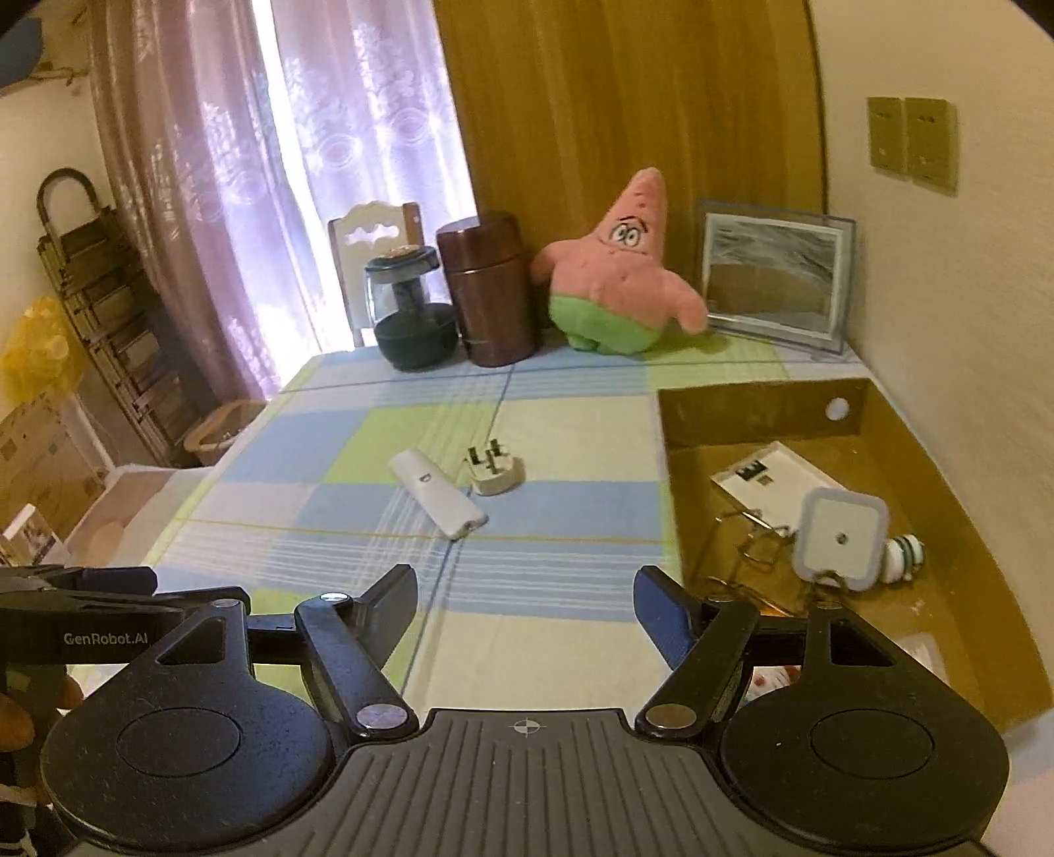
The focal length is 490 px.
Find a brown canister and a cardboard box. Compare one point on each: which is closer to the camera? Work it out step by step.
Brown canister: pixel (481, 251), depth ~ 58.3 cm
Cardboard box: pixel (733, 414), depth ~ 42.1 cm
Depths: 42.1 < 58.3
Answer: cardboard box
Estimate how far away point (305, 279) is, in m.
1.604
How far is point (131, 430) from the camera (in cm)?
162.6
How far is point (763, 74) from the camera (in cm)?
44.8
